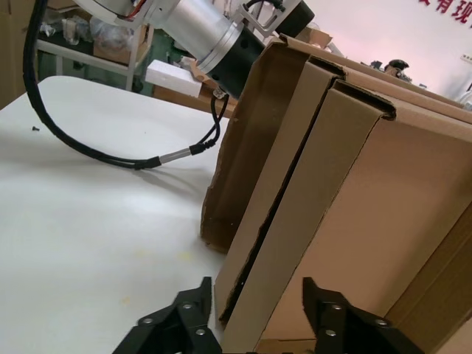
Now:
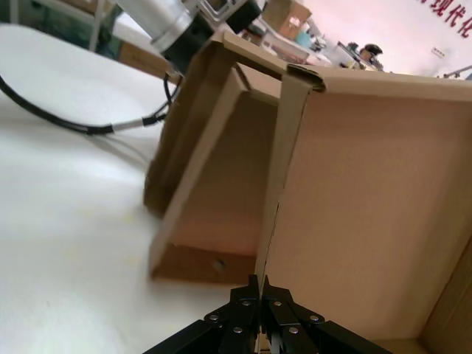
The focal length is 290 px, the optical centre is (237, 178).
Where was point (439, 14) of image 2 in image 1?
[463, 21]
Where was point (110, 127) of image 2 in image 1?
[157, 158]
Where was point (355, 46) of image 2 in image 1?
[379, 63]
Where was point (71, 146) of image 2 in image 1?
[119, 182]
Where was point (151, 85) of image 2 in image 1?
[191, 116]
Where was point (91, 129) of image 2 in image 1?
[138, 163]
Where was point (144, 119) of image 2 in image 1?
[191, 147]
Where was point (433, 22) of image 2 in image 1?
[456, 30]
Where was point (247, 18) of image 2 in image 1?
[299, 22]
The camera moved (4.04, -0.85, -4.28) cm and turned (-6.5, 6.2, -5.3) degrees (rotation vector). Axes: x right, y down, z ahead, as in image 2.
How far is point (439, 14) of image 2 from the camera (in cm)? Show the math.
In image 1: (463, 21)
Lens distortion: small
Corrected for the turn = (463, 21) rotated by (6.5, -6.2, 5.3) degrees = (443, 11)
Parallax in x = 443 − 439 = 4 px, too small to triangulate
Depth ≈ 487.3 cm
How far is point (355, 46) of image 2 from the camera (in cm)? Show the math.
In image 1: (379, 63)
Lens distortion: small
Corrected for the turn = (379, 63) rotated by (6.5, -6.2, 5.3) degrees = (359, 42)
Parallax in x = 359 − 355 = 4 px, too small to triangulate
Depth ≈ 420.7 cm
